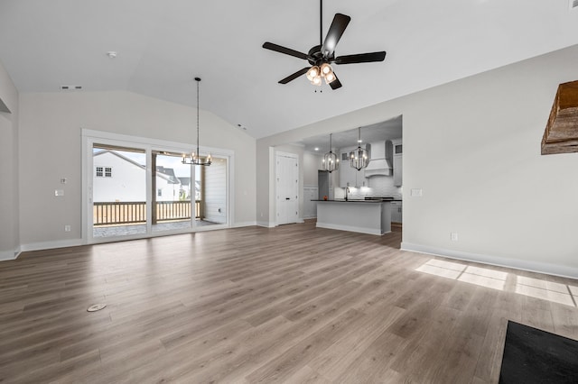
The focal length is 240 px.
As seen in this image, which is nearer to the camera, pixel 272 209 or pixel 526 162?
pixel 526 162

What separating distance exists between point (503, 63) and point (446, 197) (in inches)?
86.1

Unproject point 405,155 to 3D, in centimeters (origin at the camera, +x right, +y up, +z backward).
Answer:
(232, 73, -474)

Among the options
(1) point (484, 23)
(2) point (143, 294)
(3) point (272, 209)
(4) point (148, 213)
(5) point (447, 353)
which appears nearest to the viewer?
(5) point (447, 353)

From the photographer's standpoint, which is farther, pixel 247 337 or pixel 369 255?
pixel 369 255

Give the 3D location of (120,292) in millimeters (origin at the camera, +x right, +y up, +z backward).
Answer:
(-1959, -1171, -2775)

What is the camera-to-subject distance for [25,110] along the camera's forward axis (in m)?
4.61

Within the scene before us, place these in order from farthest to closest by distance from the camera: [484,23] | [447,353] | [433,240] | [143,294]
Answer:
[433,240] > [484,23] > [143,294] > [447,353]

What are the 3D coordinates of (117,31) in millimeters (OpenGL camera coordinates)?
(-2586, 2436, -3605)

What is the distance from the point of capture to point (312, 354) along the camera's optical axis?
174 centimetres

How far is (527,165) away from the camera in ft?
11.4

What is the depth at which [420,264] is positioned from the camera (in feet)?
12.5

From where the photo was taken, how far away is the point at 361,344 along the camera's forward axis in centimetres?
184

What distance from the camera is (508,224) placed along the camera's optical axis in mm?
3639

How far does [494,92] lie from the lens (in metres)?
3.74

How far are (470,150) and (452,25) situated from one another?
6.25 feet

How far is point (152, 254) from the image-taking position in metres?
4.38

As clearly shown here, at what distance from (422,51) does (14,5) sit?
5485 millimetres

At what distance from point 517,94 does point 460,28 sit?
1323 mm

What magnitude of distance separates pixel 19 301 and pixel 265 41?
469 cm

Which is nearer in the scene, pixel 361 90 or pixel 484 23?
pixel 484 23

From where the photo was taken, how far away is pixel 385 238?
5.93 m

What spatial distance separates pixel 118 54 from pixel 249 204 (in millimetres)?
5248
